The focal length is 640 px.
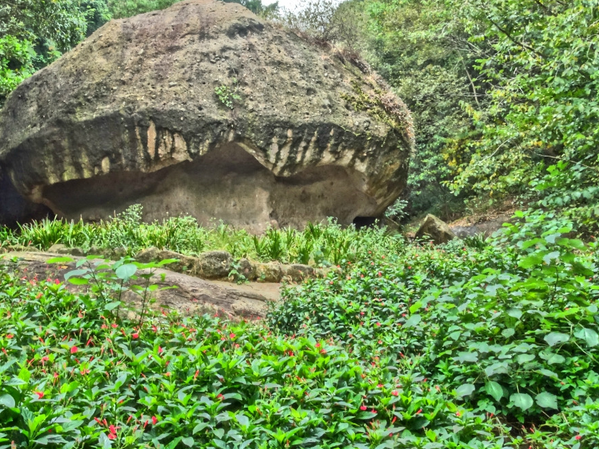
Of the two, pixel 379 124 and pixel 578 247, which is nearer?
pixel 578 247

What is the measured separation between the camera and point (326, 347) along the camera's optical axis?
4.04 meters

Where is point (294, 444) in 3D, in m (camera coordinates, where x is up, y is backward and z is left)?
(-0.92, -2.84, 0.03)

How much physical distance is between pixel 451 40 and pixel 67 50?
35.3 feet

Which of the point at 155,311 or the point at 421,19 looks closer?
the point at 155,311

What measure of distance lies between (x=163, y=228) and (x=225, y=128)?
106 inches

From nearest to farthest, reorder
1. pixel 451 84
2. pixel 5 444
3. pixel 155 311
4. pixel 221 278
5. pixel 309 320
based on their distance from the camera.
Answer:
1. pixel 5 444
2. pixel 155 311
3. pixel 309 320
4. pixel 221 278
5. pixel 451 84

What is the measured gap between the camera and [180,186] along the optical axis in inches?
479

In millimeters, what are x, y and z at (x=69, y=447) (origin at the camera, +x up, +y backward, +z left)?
(-810, -2343, 840)

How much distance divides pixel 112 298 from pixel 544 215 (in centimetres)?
360

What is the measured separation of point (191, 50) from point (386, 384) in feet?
30.9

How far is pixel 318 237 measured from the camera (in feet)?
33.5

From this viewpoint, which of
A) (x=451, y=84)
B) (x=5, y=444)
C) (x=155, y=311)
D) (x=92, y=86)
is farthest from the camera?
(x=451, y=84)

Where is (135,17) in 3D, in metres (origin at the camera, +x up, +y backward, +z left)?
(4.30, -12.72, 3.39)

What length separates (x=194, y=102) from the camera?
37.1ft

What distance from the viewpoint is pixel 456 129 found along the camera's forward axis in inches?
722

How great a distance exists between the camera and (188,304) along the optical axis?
6858 millimetres

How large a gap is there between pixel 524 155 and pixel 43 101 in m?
8.66

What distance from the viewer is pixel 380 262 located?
25.0ft

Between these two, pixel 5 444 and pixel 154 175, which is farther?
pixel 154 175

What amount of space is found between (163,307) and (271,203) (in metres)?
8.10

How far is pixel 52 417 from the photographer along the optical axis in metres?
2.44

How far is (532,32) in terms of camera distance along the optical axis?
11.9 meters
